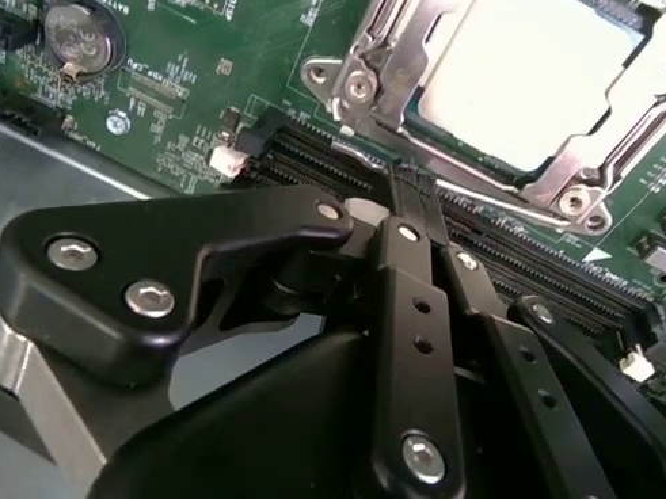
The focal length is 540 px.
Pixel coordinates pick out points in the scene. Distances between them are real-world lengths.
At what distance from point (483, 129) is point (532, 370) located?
0.074 meters

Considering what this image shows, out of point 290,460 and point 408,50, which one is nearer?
point 290,460

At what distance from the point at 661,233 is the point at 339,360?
0.404 ft

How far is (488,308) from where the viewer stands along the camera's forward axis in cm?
11.1

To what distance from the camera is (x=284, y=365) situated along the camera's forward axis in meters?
0.080

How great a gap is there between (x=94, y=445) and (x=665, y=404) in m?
0.207

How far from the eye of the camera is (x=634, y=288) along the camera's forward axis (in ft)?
0.560

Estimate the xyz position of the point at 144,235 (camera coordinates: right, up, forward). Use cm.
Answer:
(-2.9, 0.2, 8.6)

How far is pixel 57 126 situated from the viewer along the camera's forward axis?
0.596 ft

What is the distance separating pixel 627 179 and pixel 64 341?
0.145 m

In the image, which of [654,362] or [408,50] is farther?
[654,362]

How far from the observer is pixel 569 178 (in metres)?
0.146

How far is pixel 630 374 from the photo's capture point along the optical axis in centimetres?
16.8

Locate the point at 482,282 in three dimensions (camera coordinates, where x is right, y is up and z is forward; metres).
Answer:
(0.034, -0.007, 0.121)

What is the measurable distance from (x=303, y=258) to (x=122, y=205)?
0.036m

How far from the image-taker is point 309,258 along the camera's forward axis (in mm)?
111

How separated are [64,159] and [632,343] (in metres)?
0.196

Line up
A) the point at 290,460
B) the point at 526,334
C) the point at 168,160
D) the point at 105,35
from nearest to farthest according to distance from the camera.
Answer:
the point at 290,460
the point at 526,334
the point at 105,35
the point at 168,160

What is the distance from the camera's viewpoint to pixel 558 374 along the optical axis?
0.349 ft

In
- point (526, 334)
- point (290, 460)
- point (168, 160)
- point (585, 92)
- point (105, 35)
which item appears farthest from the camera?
point (168, 160)

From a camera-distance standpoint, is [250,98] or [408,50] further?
[250,98]

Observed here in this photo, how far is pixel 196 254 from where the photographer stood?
8.7 centimetres

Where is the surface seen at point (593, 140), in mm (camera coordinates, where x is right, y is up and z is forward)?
(70, 29, 138)
